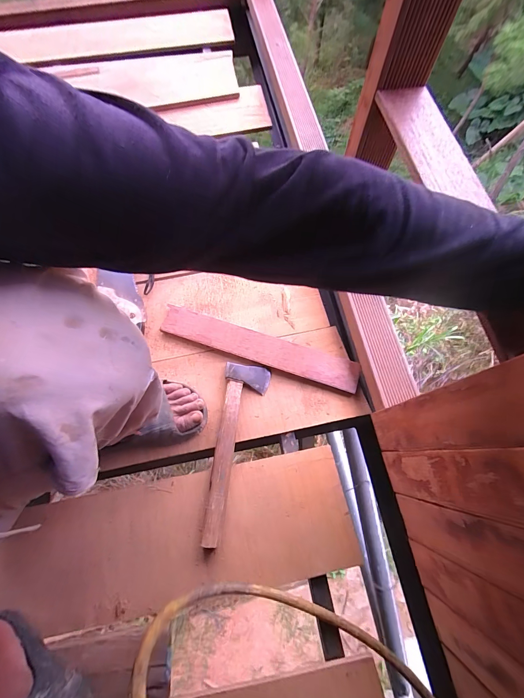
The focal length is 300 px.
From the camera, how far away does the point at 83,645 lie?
455 millimetres

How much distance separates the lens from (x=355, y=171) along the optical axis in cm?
19.8

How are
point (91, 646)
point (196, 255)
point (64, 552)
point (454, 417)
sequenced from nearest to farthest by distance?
point (196, 255) < point (454, 417) < point (91, 646) < point (64, 552)

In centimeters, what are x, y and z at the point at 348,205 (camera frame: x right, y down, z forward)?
(5.7, -9.5, 19.7)

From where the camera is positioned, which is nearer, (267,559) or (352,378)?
(267,559)

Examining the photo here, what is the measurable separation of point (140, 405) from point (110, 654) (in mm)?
425

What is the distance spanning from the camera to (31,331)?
6.41 inches

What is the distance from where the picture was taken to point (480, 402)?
28.2 centimetres

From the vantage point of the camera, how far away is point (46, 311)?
0.173 m

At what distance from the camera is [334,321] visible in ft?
2.079

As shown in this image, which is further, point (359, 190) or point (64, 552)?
point (64, 552)

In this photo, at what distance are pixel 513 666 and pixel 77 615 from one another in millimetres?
582

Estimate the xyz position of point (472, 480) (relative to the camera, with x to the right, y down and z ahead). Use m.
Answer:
(0.216, 0.135, 0.307)

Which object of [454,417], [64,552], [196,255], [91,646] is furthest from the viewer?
[64,552]

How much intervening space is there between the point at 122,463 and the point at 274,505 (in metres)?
0.283

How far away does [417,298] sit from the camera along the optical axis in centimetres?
25.9

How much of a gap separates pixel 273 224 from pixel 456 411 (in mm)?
278

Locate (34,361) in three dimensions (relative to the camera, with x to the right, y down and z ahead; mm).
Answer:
(-121, 7, 159)

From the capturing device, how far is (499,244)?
21.3 centimetres

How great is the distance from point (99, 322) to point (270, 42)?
122.9cm

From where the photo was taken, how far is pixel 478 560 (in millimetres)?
323

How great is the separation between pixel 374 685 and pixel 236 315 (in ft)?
2.092

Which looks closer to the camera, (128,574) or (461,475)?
(461,475)
